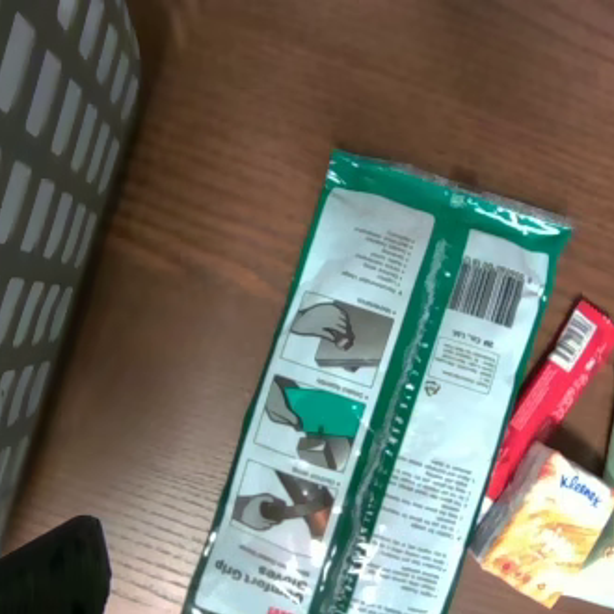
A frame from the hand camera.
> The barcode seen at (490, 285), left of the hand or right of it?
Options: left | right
right
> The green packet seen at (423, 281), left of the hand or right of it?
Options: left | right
right
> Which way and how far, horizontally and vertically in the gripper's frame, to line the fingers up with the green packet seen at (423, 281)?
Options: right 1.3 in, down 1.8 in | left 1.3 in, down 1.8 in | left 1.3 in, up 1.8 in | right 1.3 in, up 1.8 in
right 1.3 in, down 1.8 in
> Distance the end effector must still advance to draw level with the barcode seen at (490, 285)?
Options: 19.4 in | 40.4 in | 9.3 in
9.3 in
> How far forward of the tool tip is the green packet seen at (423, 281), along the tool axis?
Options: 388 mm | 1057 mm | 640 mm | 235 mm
235 mm
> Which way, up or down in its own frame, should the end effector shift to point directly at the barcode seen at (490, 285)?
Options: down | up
down
